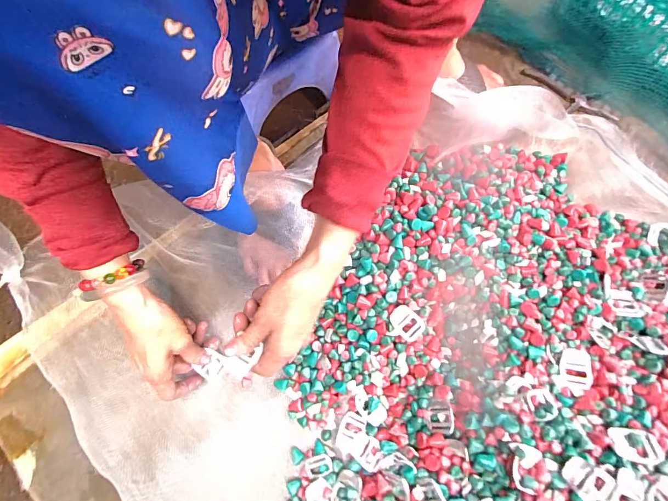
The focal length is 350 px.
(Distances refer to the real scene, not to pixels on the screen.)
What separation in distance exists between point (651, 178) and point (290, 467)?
563 millimetres

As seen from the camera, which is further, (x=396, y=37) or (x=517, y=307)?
(x=517, y=307)

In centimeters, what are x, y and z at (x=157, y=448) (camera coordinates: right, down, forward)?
(-19.9, 22.4, 39.4)

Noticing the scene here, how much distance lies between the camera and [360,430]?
38.9 centimetres

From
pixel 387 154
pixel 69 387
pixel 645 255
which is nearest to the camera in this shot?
pixel 387 154

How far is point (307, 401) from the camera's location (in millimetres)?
406

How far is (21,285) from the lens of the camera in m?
0.38

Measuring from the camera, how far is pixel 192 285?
448 millimetres

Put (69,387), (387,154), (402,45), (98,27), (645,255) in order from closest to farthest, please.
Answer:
(98,27)
(402,45)
(387,154)
(69,387)
(645,255)

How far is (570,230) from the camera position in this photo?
1.443ft

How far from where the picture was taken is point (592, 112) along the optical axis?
504 millimetres

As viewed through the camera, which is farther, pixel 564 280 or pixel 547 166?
pixel 547 166

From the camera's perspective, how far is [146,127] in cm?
18.1

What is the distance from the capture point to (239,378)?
1.385 feet

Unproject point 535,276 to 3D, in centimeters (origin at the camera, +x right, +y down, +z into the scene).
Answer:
(24.9, 3.2, 43.1)

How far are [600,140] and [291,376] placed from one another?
515 mm

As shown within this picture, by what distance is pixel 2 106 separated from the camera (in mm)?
140

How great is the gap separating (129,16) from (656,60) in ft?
2.18

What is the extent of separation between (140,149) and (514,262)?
0.42 metres

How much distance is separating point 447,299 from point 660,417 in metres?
0.23

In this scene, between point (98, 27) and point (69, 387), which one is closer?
point (98, 27)

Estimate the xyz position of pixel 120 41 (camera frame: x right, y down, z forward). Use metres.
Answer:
(-0.086, -0.084, 0.140)

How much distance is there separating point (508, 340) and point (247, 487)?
0.34m
